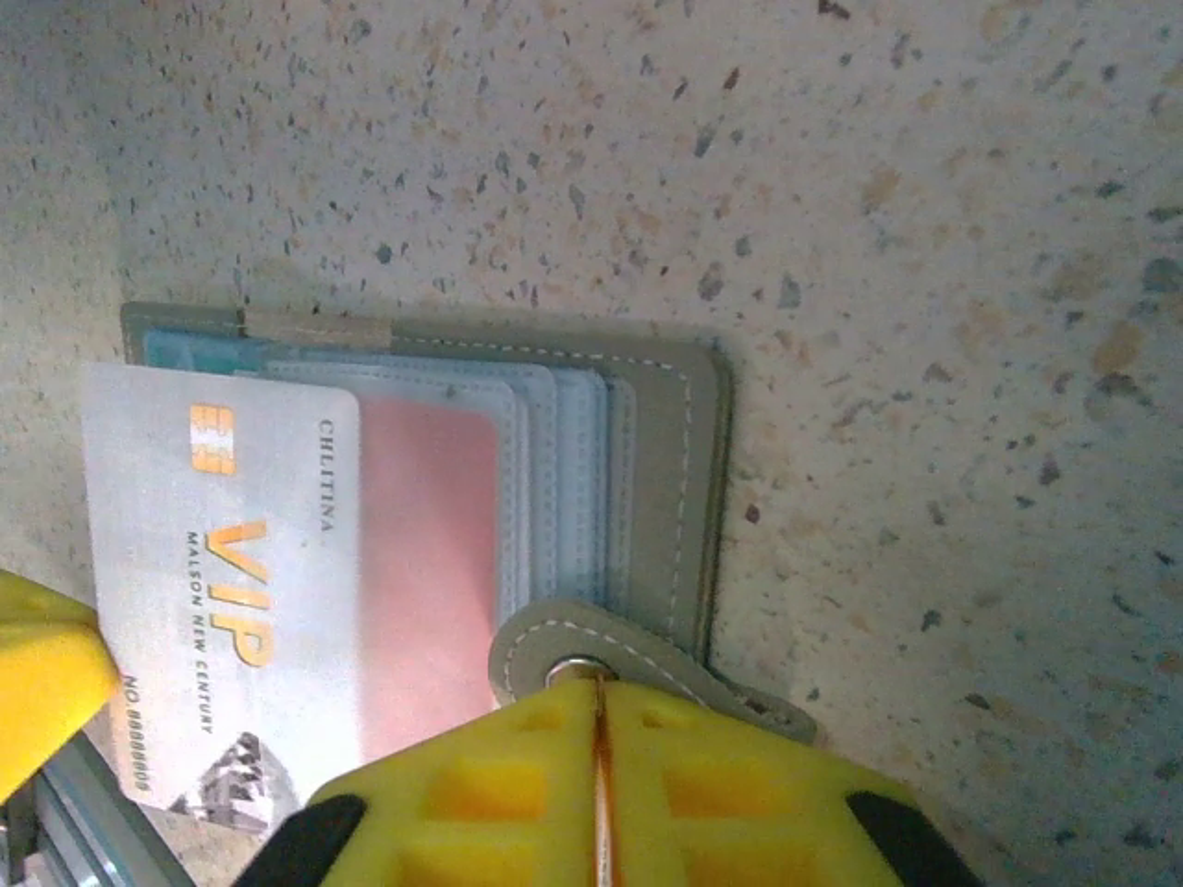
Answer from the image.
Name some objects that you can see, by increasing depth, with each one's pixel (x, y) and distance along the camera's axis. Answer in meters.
- pink card: [429, 472]; 0.103 m
- white VIP card: [224, 510]; 0.117 m

